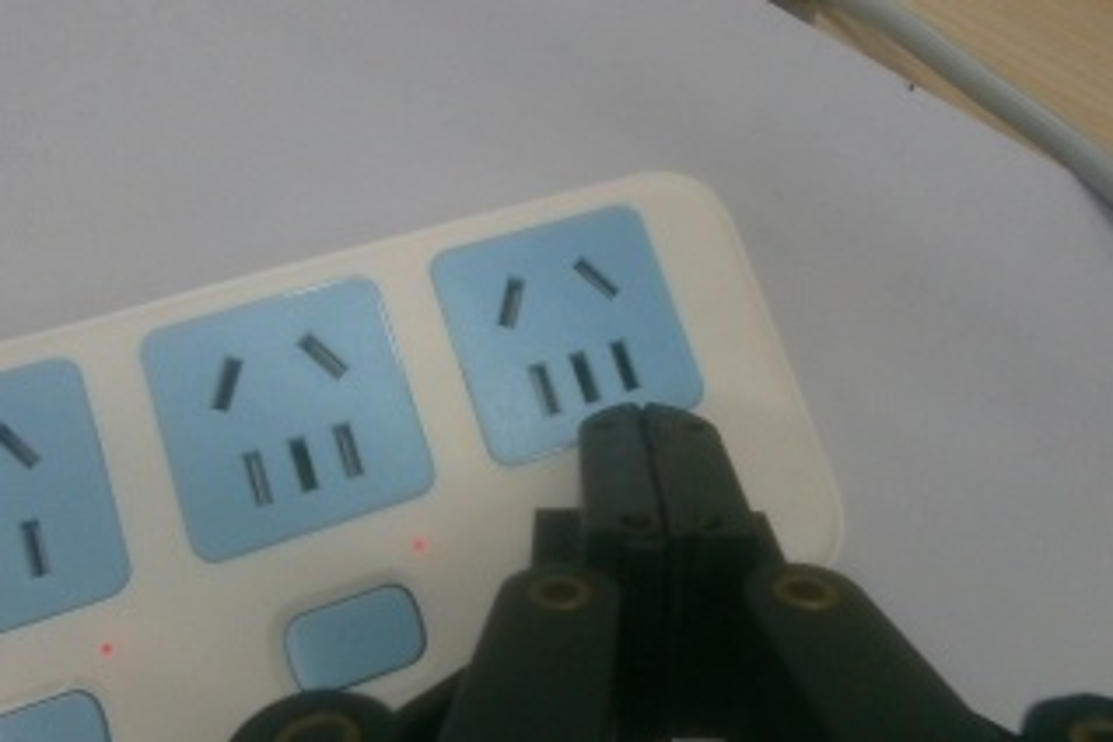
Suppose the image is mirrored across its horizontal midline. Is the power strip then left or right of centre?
left
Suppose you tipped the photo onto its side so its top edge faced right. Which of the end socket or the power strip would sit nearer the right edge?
the end socket
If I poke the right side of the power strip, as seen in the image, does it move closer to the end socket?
no
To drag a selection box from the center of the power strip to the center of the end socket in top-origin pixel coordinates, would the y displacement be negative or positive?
negative
